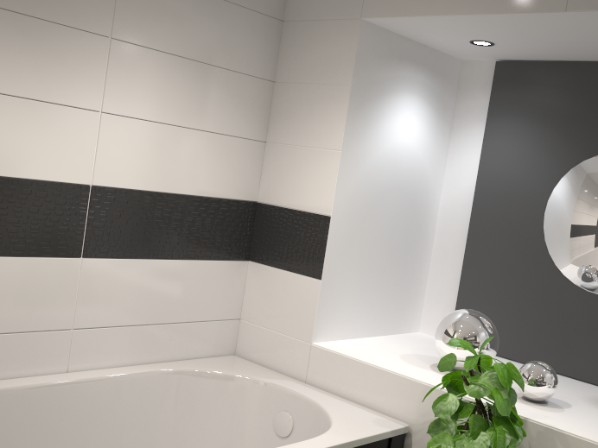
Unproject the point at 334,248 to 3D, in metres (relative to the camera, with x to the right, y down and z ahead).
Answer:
(0.16, 0.10, 3.32)

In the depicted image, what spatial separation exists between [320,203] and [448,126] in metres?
0.94

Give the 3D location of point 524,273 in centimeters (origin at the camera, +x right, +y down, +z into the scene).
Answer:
(104, 23, 355)

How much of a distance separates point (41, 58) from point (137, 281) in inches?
38.1

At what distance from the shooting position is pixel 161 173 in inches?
124

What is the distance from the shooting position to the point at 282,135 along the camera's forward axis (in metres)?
3.48

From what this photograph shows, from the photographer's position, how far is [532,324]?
11.5ft

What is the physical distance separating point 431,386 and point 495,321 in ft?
2.80

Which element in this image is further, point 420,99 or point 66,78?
point 420,99

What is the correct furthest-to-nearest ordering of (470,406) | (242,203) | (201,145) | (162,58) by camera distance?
(242,203)
(201,145)
(162,58)
(470,406)

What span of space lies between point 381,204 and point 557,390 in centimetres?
110

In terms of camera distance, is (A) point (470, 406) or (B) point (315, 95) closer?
(A) point (470, 406)

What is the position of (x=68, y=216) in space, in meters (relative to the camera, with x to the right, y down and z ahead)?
(-0.86, -0.03, 2.85)

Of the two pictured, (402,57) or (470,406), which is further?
(402,57)

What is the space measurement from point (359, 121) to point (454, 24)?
56 cm

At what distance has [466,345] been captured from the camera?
8.33 ft

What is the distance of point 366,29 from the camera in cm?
326

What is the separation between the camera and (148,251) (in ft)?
10.3

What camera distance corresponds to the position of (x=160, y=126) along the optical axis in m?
3.10

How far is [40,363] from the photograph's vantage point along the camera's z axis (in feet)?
9.39

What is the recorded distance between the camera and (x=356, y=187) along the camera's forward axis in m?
3.37

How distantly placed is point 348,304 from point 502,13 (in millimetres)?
1413

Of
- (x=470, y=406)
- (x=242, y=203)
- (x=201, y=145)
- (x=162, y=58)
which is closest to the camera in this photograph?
(x=470, y=406)
